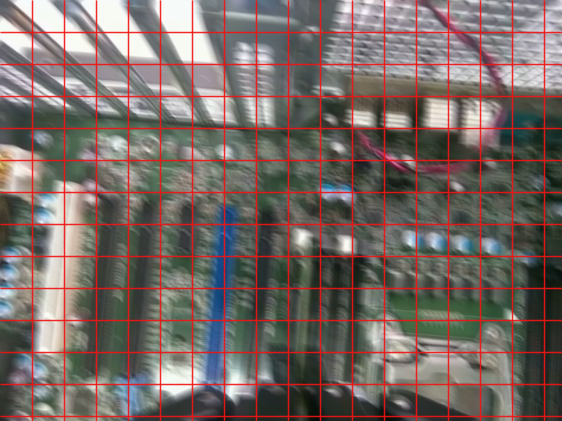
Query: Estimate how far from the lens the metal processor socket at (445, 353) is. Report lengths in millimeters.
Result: Somewhere near 199 millimetres.
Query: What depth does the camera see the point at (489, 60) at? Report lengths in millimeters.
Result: Roughly 109 millimetres.
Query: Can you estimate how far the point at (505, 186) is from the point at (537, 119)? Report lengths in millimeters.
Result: roughly 38 millimetres
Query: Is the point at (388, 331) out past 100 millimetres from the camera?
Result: Yes.
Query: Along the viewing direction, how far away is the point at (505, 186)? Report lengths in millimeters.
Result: It's about 212 millimetres away.
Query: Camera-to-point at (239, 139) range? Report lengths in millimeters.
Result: The camera is 213 millimetres from the point at (239, 139).
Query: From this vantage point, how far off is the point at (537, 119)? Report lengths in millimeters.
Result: It's about 206 millimetres away.
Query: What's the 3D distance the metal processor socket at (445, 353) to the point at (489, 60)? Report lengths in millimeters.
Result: That's roughly 148 millimetres.
